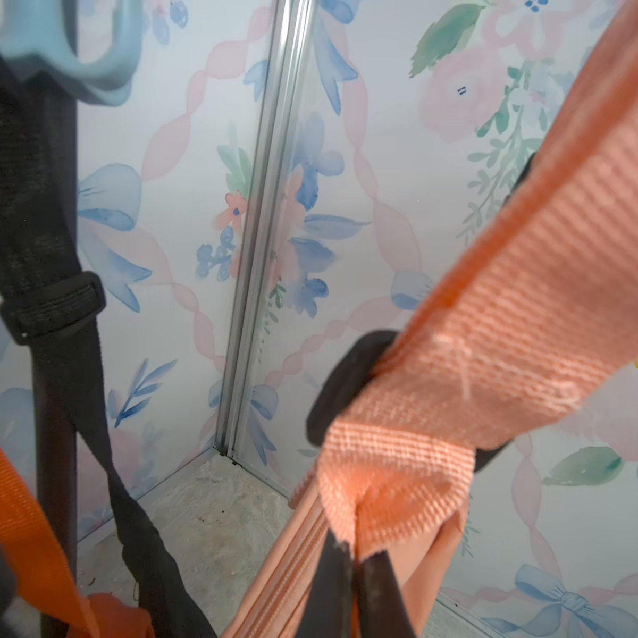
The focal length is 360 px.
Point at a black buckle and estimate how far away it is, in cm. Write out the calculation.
Pixel: (51, 311)
Opposite edges: (46, 286), (64, 336)
Span in pixels = √((64 - 46)² + (336 - 286)²) = 53 px
Physical span ≈ 1.9 cm
Depth = focal length · physical span / span in pixels = 360 · 1.9 / 53 = 12.9 cm
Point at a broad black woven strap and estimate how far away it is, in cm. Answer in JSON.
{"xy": [13, 213], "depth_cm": 10.9}
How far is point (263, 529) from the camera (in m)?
0.52
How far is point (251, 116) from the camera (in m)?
0.46
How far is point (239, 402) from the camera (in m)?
0.63
